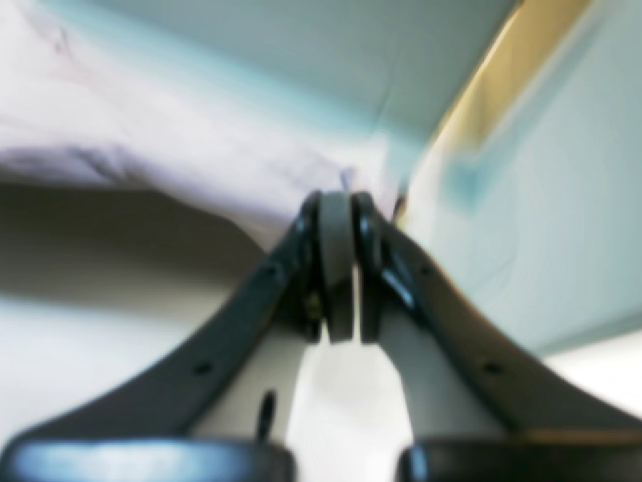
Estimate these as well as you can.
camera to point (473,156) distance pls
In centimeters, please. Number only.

62.4

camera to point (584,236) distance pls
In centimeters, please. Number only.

30.6

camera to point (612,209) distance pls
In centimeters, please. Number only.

29.1

